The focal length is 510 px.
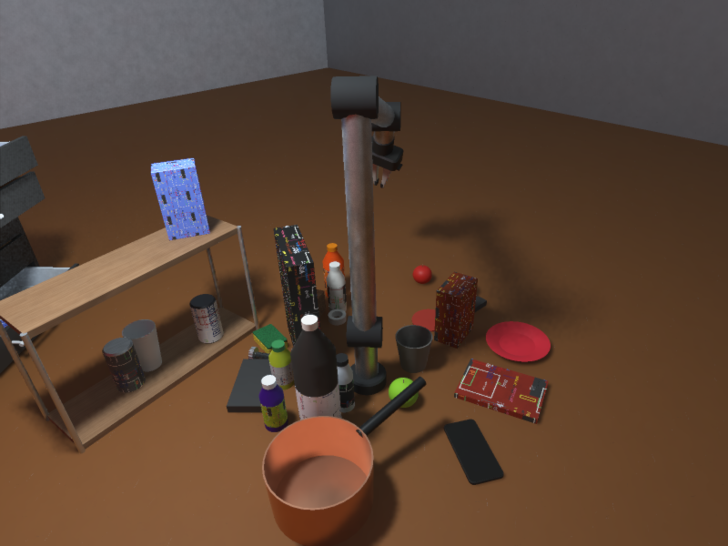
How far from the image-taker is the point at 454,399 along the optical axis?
1.175m

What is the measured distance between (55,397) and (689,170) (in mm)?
2562

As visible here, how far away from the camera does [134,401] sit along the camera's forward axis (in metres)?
1.183

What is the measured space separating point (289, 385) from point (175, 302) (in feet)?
1.804

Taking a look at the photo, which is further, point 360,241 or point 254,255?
point 254,255

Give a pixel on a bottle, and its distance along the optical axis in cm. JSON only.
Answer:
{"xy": [273, 405], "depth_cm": 106.8}

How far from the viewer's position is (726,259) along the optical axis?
64.79 inches

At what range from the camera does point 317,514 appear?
835 mm

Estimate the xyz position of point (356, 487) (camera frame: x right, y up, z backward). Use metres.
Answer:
(-0.015, -0.417, -0.984)

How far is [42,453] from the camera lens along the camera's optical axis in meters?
1.084

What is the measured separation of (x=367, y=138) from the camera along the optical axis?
0.901m

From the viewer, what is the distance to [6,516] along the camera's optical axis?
3.157 feet

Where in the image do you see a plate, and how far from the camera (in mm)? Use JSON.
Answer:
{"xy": [518, 341], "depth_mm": 1332}

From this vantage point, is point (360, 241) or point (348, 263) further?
point (348, 263)

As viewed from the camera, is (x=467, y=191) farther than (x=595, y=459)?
Yes

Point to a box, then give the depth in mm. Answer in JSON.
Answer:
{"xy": [180, 198], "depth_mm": 1162}

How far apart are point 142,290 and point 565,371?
50.06 inches

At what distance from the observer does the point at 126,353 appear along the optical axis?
1.158 metres

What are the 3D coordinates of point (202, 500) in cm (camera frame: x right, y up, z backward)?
(-31.2, -44.0, -97.5)

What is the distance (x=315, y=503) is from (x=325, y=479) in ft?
0.180

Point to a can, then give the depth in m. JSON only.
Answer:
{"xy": [207, 318], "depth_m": 1.308}
